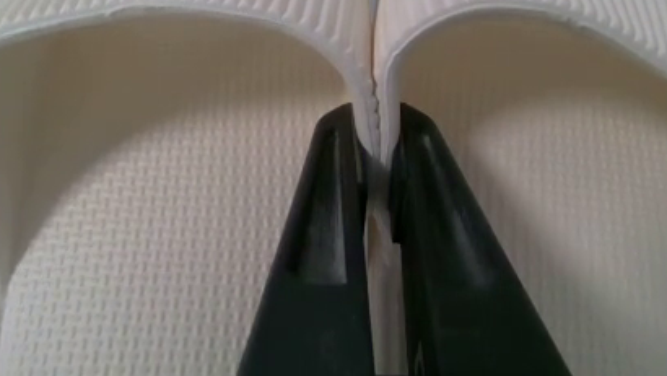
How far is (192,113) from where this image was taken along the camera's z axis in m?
0.158

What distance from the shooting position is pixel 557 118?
0.144m

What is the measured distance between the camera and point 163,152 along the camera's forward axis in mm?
161

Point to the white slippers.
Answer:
(194, 184)

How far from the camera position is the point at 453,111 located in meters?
0.143

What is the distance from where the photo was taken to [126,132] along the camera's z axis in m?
0.165

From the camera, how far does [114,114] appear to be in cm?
16.5
